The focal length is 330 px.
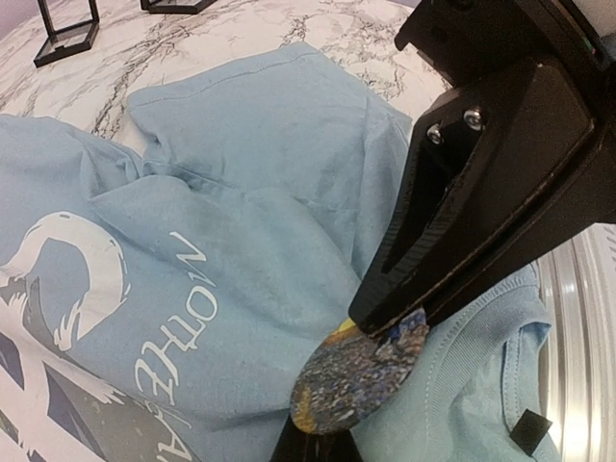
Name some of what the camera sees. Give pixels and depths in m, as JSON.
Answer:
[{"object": "light blue T-shirt", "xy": [242, 192], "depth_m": 0.166}, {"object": "brooch", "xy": [361, 370], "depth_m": 0.076}]

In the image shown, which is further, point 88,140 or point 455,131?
point 88,140

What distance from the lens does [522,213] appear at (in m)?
0.063

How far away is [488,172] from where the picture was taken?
0.062 m

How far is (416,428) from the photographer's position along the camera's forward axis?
11.0 cm

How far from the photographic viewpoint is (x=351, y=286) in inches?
5.40

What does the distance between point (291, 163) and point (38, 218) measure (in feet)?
0.507

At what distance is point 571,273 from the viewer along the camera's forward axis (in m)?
0.181

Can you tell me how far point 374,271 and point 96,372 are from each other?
122 millimetres

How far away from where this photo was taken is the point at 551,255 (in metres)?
0.187

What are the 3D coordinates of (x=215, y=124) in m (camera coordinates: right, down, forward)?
(-0.062, -0.071, 0.190)

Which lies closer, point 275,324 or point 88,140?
point 275,324

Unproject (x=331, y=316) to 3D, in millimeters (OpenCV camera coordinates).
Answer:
(7, 32, 131)

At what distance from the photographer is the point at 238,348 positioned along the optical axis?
12.1 centimetres

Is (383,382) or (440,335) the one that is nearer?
(383,382)

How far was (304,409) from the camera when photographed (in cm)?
7.9

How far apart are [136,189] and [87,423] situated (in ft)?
0.372

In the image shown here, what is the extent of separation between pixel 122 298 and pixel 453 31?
16.2cm
